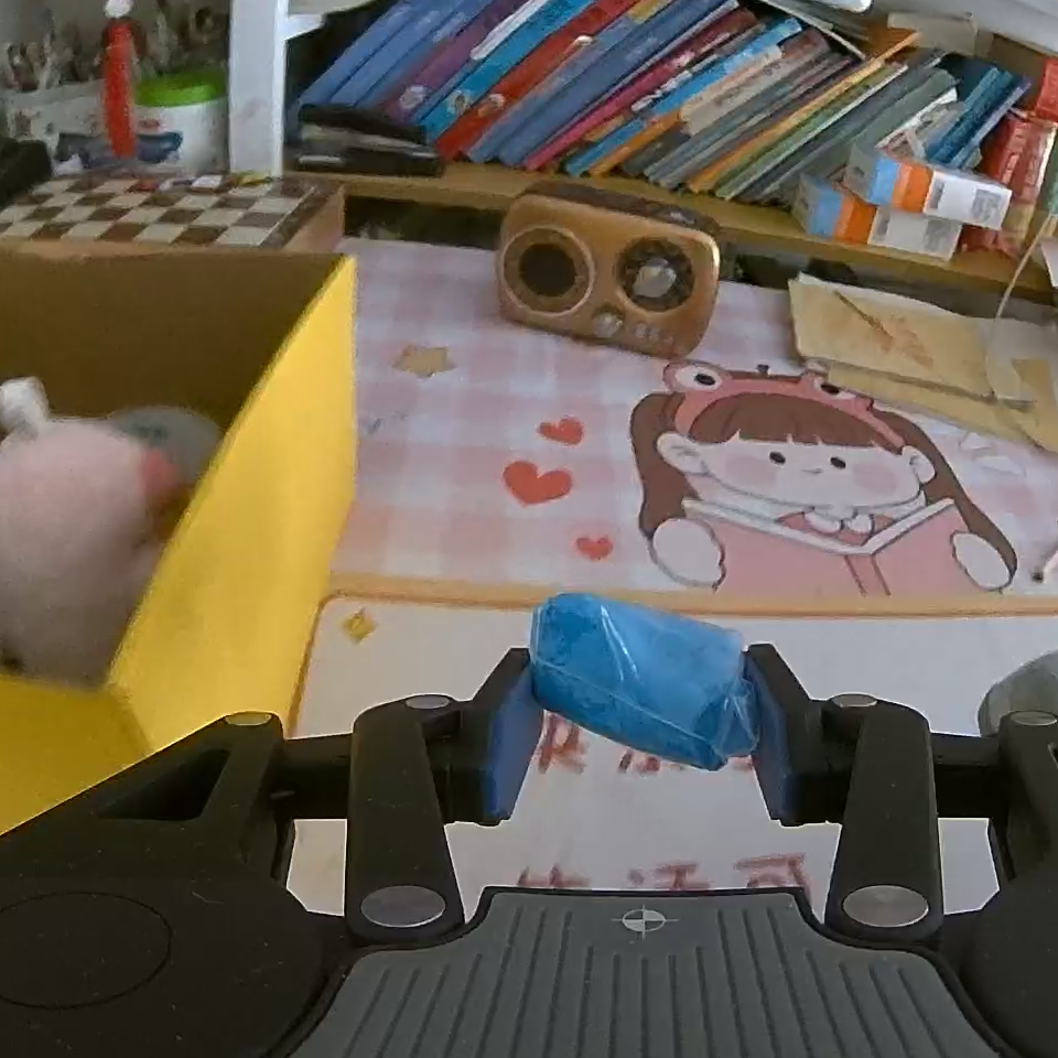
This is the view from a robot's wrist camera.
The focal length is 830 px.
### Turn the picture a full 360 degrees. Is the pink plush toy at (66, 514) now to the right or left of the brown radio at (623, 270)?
Left

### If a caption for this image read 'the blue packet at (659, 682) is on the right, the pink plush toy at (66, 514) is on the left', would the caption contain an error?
No

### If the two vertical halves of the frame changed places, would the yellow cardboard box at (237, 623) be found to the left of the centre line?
No

